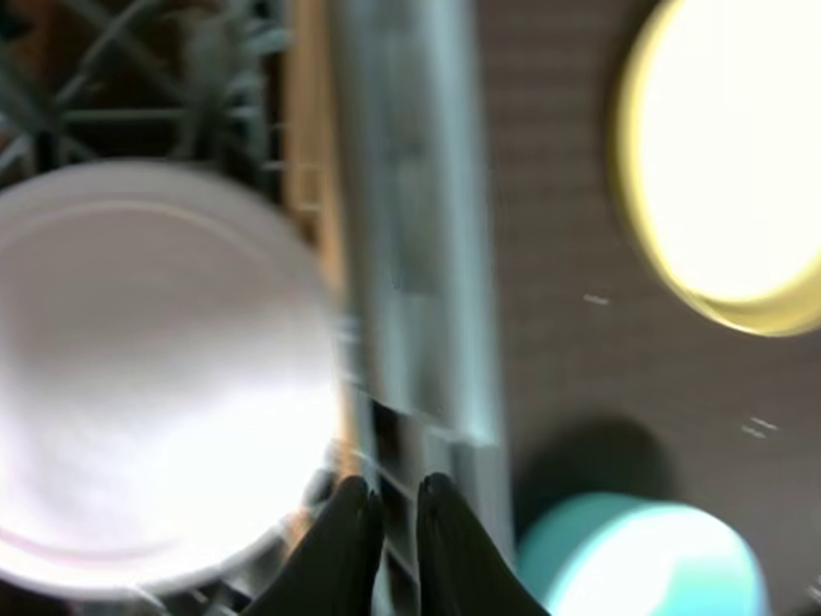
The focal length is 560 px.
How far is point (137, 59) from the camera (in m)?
0.188
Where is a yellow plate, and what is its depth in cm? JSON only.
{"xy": [763, 144], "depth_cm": 29.6}
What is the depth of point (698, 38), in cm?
27.4
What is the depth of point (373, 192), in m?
0.183
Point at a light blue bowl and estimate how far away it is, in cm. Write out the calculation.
Pixel: (683, 556)
Edges: (519, 554), (753, 554)
Size in the image = 753 - 519 = 234 px
Actual size: about 10.5 cm
Distance = focal length * actual size / size in the image = 560 * 10.5 / 234 = 25.1 cm
